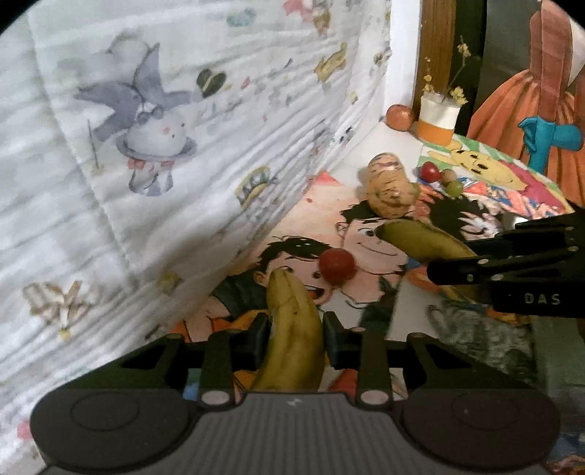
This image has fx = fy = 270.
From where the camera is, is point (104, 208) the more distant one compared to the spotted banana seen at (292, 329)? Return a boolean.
false
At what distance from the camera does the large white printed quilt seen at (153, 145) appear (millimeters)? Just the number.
100
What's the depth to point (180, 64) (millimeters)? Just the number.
90
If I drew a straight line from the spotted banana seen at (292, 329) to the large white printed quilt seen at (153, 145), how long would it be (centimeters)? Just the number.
10.4
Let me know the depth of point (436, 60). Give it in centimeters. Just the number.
43.5
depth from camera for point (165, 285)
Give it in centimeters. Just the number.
14.1
